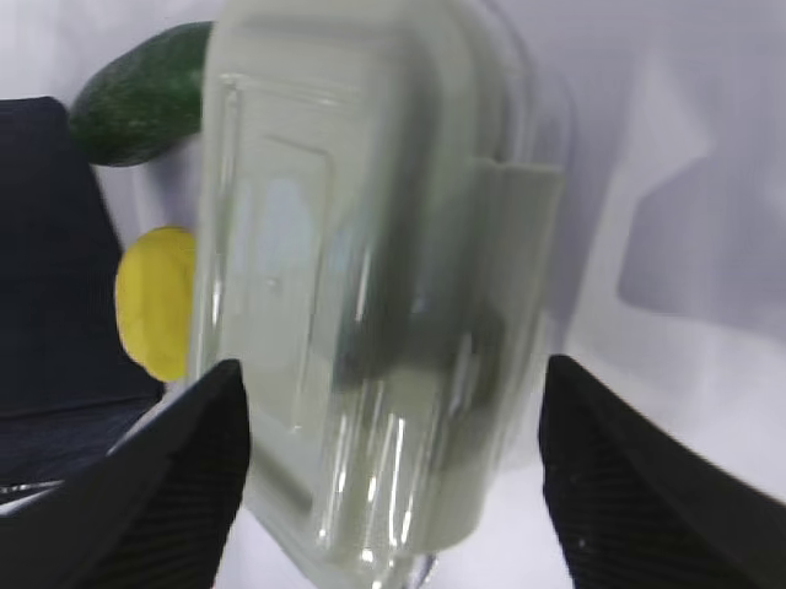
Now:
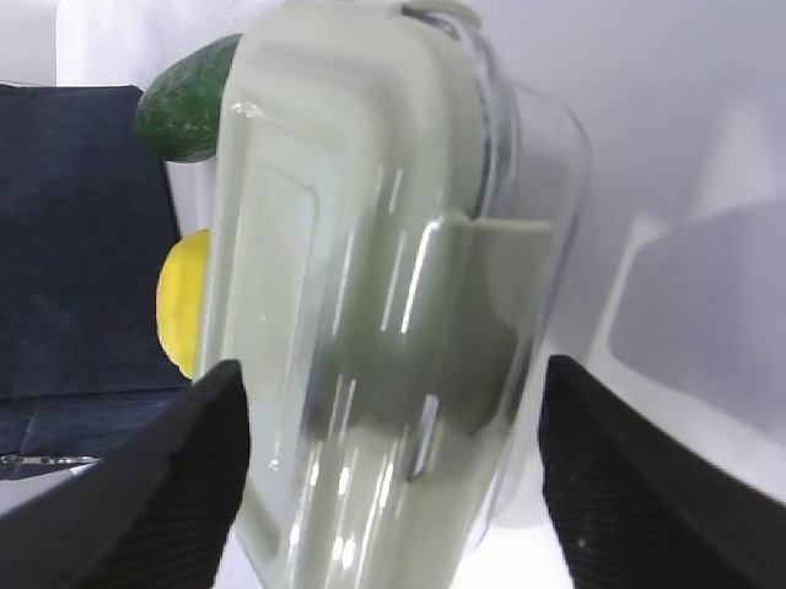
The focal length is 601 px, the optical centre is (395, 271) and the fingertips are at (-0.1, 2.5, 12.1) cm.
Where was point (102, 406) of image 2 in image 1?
[58, 425]
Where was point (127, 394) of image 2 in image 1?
[85, 410]
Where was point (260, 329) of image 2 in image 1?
[270, 300]
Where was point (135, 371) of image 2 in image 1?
[90, 384]
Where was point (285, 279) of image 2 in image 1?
[298, 244]
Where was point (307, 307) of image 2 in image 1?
[328, 266]
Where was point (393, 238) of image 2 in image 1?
[424, 188]
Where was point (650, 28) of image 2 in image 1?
out of view
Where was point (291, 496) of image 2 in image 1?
[324, 453]
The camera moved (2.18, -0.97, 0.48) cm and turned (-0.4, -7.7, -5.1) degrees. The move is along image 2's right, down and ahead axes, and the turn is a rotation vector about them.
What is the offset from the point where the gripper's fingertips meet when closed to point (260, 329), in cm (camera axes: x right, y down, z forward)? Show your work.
Match in image 1: (270, 300)
Lens distortion: small
With the camera's turn undone = (270, 300) rotated by (0.4, 7.7, 5.1) degrees = (351, 288)
Disparity in x = 351 − 260 = 91 px
Pixels from centre = 351 − 395 = -44 px
Depth = (focal length × move right − pixels from centre × move ahead) / disparity = (601 × 2.18 − (-44) × 0.48) / 91 = (1310.18 − (-21.12)) / 91 = 1331.3 / 91 = 14.6 cm
Right of the camera = (x − centre x) × depth / focal length = (260 − 395) × 14.6 / 601 = -3.3 cm
Down from the camera = (y − centre y) × depth / focal length = (329 − 271) × 14.6 / 601 = 1.4 cm
From the fingertips = (right, down, depth) − fingertips = (-3.3, 1.4, 14.6) − (-0.1, 2.5, 12.1) = (-3.2, -1.1, 2.5) cm
Between the fingers? no
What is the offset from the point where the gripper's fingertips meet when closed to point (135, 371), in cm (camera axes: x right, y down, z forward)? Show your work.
Match in image 1: (90, 384)
Lens distortion: small
With the camera's turn undone = (90, 384) rotated by (0.4, 7.7, 5.1) degrees = (178, 351)
Disparity in x = 178 − 135 = 43 px
Pixels from centre = 178 − 395 = -217 px
Depth = (focal length × move right − pixels from centre × move ahead) / disparity = (601 × 2.18 − (-217) × 0.48) / 43 = (1310.18 − (-104.16)) / 43 = 1414.34 / 43 = 32.9 cm
Right of the camera = (x − centre x) × depth / focal length = (135 − 395) × 32.9 / 601 = -14.2 cm
Down from the camera = (y − centre y) × depth / focal length = (371 − 271) × 32.9 / 601 = 5.5 cm
From the fingertips = (right, down, depth) − fingertips = (-14.2, 5.5, 32.9) − (-0.1, 2.5, 12.1) = (-14.1, 3.0, 20.8) cm
Between the fingers? no
